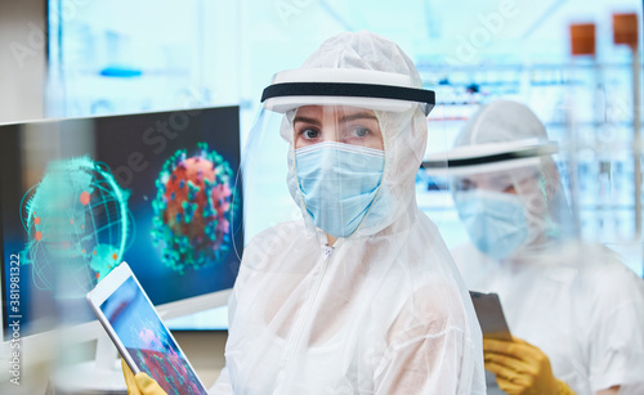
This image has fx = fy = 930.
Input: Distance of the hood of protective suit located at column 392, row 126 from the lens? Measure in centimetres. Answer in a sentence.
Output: The hood of protective suit located at column 392, row 126 has a depth from the camera of 122 cm.
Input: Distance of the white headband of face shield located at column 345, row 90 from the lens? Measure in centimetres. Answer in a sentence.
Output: The white headband of face shield located at column 345, row 90 has a depth from the camera of 119 cm.
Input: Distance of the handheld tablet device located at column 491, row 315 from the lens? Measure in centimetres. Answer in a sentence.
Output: The handheld tablet device located at column 491, row 315 has a depth from the camera of 157 cm.
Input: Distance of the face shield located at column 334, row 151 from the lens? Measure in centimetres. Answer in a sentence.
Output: The face shield located at column 334, row 151 has a depth from the camera of 121 cm.
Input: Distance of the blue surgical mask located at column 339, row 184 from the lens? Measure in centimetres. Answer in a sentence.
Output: The blue surgical mask located at column 339, row 184 has a depth from the camera of 122 cm.
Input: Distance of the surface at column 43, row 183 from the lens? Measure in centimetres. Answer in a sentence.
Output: The surface at column 43, row 183 has a depth from the camera of 150 cm.
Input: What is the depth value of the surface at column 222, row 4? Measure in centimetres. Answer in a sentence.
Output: The distance from the camera to the surface at column 222, row 4 comes out to 196 cm.
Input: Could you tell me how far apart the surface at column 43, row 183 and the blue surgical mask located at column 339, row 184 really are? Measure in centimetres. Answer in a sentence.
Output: The straight-line distance between the surface at column 43, row 183 and the blue surgical mask located at column 339, row 184 is 55 cm.
